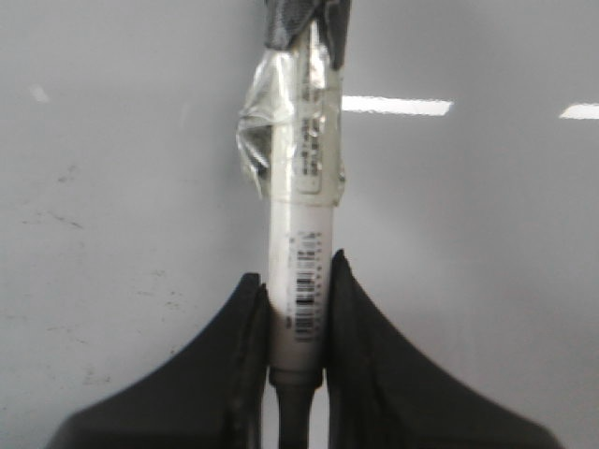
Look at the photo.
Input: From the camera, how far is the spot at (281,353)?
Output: 9.9 cm
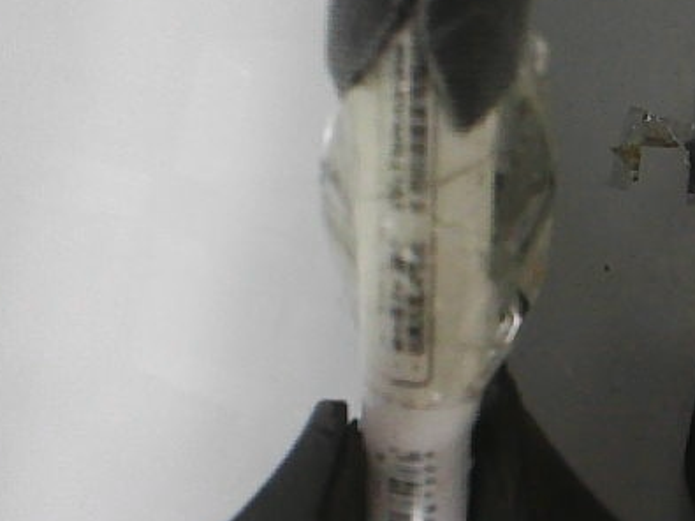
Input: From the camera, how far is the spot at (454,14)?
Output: 7.8 cm
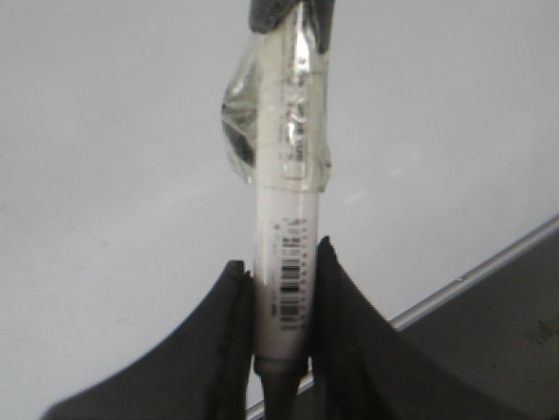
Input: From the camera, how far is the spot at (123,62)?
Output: 28.2 cm
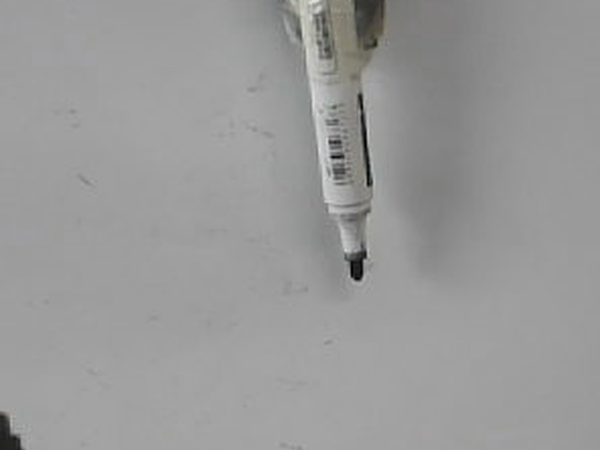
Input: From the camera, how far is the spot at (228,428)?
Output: 33.5 cm
